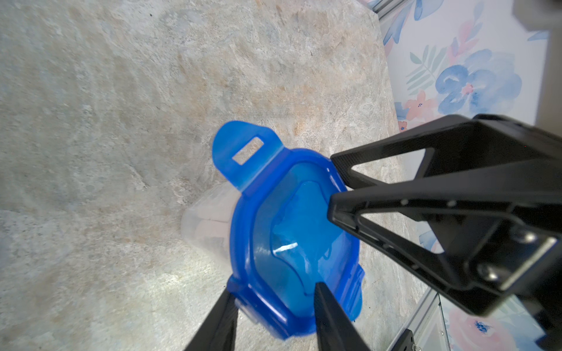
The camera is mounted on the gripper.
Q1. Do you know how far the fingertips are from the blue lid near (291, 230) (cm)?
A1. Estimated at 2.7 cm.

